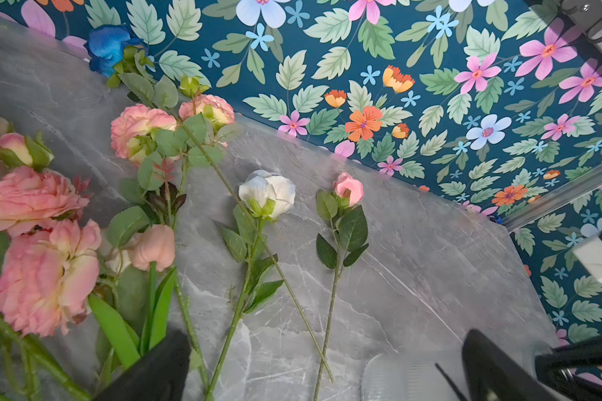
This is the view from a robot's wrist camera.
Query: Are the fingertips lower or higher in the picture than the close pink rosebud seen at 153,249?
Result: lower
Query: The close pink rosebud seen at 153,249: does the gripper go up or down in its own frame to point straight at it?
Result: down
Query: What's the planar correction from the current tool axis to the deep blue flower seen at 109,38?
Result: left 10.8 inches, up 3.4 inches
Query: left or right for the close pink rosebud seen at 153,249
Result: left
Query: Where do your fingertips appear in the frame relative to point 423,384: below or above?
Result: above
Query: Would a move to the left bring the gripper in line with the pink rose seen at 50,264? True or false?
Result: true
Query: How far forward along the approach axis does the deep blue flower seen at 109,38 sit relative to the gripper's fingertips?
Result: 12.7 inches
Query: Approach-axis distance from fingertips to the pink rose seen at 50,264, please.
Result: 3.4 inches
